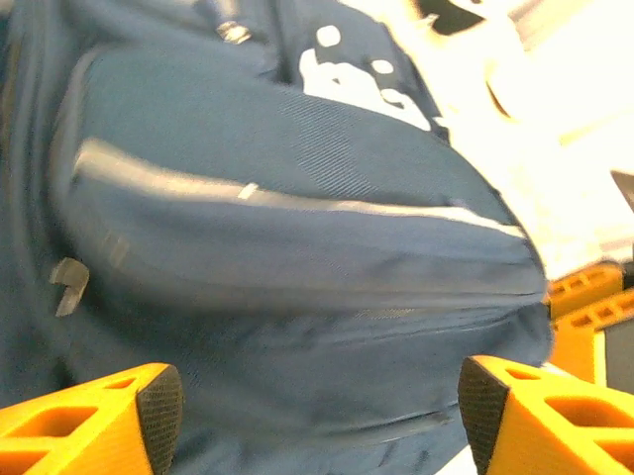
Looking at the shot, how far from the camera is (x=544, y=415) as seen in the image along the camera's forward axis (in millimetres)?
63

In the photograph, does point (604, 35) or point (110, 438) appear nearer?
point (110, 438)

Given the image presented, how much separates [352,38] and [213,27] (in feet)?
0.39

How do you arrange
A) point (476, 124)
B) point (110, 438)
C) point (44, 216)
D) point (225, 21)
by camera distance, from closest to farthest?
point (110, 438)
point (44, 216)
point (225, 21)
point (476, 124)

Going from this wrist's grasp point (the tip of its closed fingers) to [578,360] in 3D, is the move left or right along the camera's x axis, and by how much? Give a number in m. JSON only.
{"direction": "right", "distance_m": 0.139}

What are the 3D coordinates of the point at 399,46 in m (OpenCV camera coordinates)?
(0.077, -0.170, 0.343)

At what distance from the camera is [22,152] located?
176 millimetres

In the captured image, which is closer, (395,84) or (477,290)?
(477,290)

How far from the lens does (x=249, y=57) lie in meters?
0.25

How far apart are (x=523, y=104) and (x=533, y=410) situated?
0.64 m

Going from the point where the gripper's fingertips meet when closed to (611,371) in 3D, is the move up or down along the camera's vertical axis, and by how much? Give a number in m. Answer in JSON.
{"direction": "down", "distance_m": 0.034}

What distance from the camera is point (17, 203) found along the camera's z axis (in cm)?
17.1

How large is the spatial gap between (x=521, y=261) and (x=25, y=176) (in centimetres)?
26.5

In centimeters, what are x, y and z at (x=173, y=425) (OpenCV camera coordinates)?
(-3.3, 4.4, 9.0)

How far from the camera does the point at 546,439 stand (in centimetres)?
6.0

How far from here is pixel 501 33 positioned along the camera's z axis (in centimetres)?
72.8

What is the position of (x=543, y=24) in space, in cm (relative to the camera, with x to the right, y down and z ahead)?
(47.9, -44.4, 80.0)

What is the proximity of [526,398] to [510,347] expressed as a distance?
17.5 cm

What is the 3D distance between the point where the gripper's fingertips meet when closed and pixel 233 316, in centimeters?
9.6

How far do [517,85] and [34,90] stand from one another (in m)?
0.63

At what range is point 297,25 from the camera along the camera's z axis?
0.29 metres

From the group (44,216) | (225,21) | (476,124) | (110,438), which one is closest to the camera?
(110,438)

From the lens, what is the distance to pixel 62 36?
19.7cm

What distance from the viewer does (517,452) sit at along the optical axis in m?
0.07

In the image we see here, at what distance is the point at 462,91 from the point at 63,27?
52.0 centimetres

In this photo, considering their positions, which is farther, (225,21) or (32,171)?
(225,21)

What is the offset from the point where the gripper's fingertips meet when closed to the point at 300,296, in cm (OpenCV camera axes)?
(-0.8, -0.6, 9.8)
